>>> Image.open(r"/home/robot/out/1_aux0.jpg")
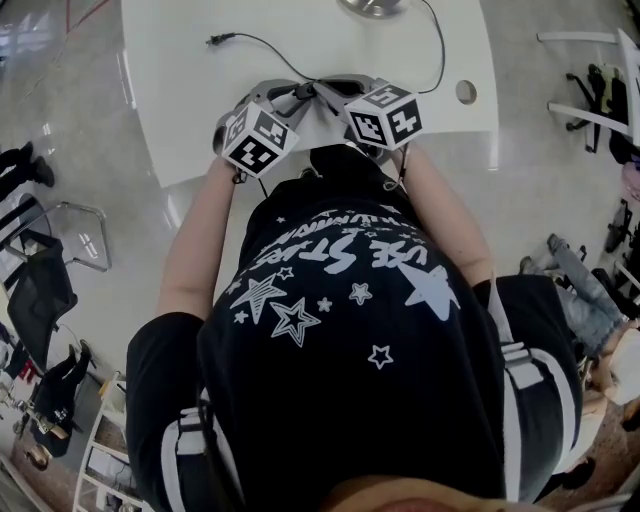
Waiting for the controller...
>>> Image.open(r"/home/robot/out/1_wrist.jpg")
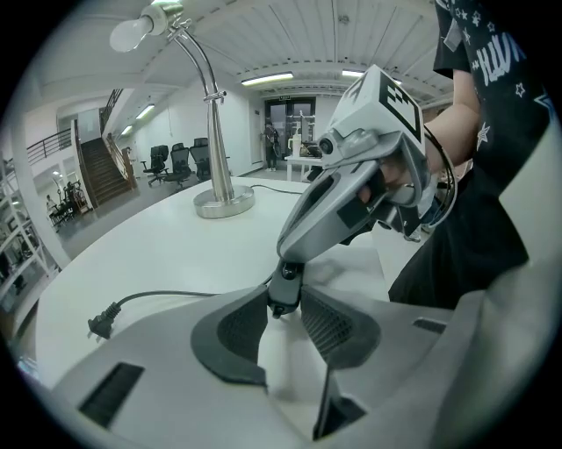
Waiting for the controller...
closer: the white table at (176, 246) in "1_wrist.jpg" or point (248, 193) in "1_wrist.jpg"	white table at (176, 246) in "1_wrist.jpg"
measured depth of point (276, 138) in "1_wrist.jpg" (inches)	159.3
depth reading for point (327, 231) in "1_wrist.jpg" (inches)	3.9
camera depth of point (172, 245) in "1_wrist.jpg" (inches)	7.6
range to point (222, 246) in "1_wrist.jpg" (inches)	7.9
